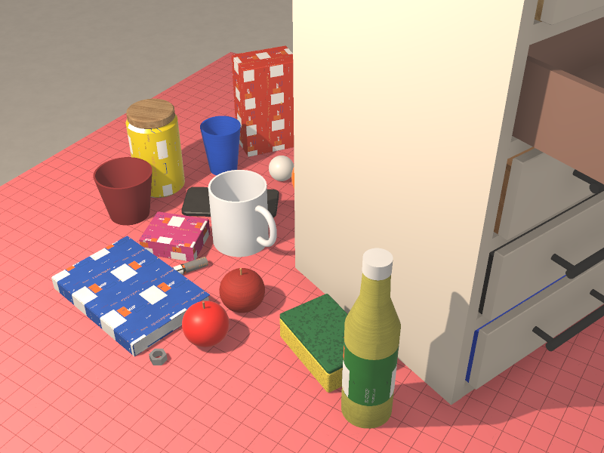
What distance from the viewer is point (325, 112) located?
88.5cm

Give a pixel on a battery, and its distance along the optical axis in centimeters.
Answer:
(192, 266), 108.2 centimeters

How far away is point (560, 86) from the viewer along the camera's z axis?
63.6 centimetres

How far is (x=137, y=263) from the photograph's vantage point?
107.2cm

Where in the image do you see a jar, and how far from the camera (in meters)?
[157,143], 1.170 meters

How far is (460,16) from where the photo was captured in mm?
659

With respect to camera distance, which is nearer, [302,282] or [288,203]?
[302,282]

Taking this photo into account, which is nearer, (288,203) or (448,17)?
(448,17)

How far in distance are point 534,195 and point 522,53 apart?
166mm

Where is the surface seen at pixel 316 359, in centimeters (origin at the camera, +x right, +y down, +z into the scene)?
(1.8, 15.9, 90.5)

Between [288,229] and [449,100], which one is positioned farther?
[288,229]

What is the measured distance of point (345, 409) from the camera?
0.87 m

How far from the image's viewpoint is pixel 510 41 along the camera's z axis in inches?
24.58

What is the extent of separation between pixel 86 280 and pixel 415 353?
0.46 m

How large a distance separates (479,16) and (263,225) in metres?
0.54

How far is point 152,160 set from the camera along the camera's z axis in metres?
1.19

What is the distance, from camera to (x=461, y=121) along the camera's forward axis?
0.71m

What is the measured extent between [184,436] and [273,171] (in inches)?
20.36

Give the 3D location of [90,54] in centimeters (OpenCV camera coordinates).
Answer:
(-100.4, -81.7, 360.0)
